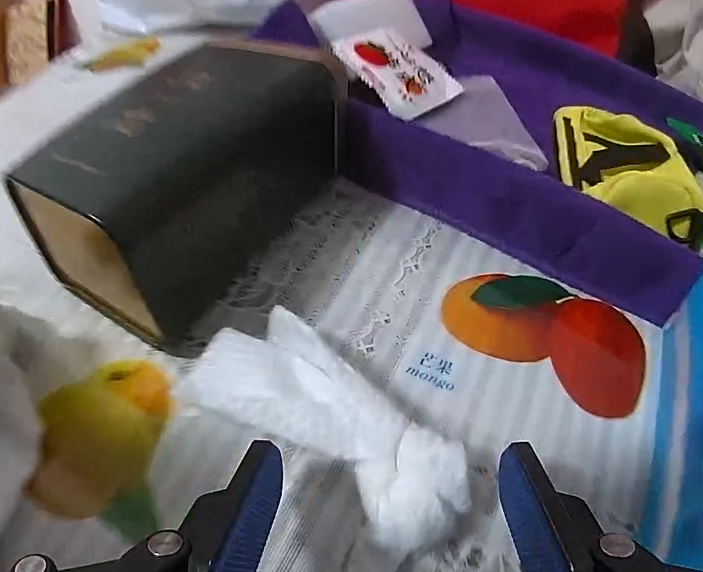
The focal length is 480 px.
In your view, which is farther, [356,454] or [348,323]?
[348,323]

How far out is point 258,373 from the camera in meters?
0.137

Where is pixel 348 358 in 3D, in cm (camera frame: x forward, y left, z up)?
(16.1, 0.1, -2.5)

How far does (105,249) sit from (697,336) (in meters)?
0.187

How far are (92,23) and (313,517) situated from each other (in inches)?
31.44

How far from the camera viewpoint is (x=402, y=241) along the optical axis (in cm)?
19.7

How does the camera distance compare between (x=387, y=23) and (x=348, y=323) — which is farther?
(x=387, y=23)

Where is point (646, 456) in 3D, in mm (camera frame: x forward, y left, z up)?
(134, -102, -57)

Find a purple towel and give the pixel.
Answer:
(533, 181)

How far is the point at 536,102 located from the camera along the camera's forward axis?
0.285 m

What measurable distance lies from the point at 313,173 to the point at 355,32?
125 millimetres

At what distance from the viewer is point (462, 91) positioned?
26.8 cm

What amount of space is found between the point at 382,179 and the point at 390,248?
0.119 feet

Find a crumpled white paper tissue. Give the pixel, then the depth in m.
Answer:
[351,423], 0.129 m

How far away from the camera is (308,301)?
0.581ft

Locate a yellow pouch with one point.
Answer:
[622, 167]

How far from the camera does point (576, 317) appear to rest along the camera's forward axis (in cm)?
17.3

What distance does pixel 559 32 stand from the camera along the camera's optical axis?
1.024ft

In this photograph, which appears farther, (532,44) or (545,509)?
(532,44)

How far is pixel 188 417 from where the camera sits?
5.71 inches
